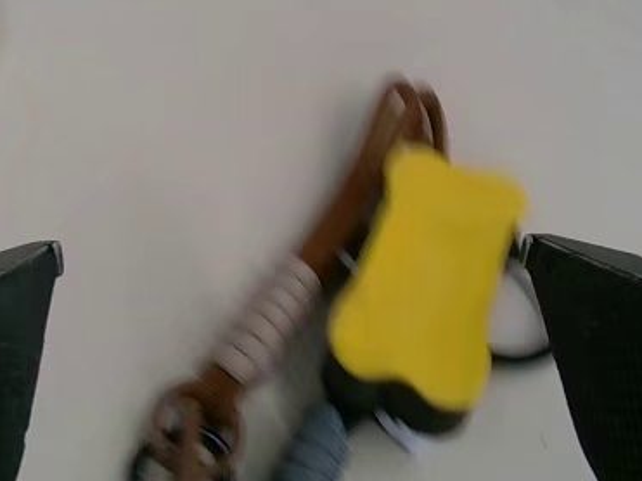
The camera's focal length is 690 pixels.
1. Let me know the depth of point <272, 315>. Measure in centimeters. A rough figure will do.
18 cm.
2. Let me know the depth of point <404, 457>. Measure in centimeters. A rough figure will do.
18 cm.
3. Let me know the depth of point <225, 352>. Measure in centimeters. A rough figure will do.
17 cm.
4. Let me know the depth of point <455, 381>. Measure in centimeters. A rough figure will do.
17 cm.
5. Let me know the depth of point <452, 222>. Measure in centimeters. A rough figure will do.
19 cm.
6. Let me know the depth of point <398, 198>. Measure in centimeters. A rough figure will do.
19 cm.
